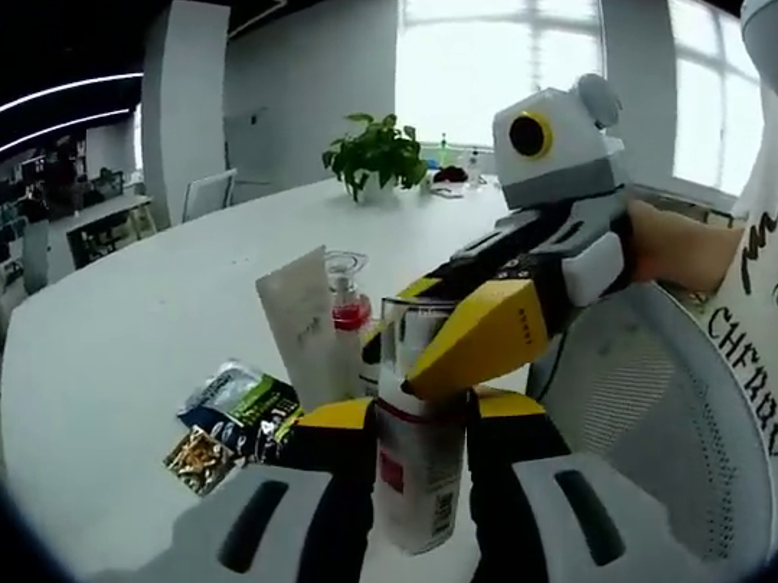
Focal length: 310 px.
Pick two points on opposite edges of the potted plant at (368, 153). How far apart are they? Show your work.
Physical size ≈ 36.2 cm
Edges: (323, 165), (417, 142)
Size in the image = √((417 − 323)² + (165 − 142)²) = 97 px
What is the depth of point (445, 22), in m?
2.056
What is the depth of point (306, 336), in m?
0.180
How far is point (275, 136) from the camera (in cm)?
286.7
